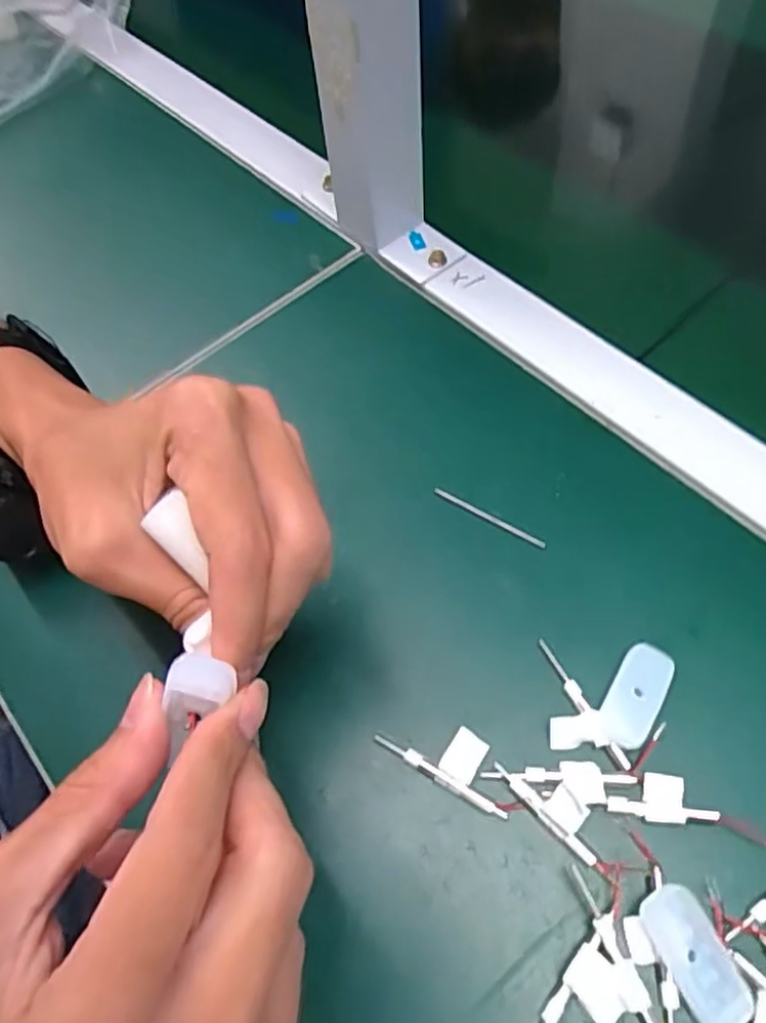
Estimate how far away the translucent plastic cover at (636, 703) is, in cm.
27.4
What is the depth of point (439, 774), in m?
0.269
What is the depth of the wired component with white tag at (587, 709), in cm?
27.6
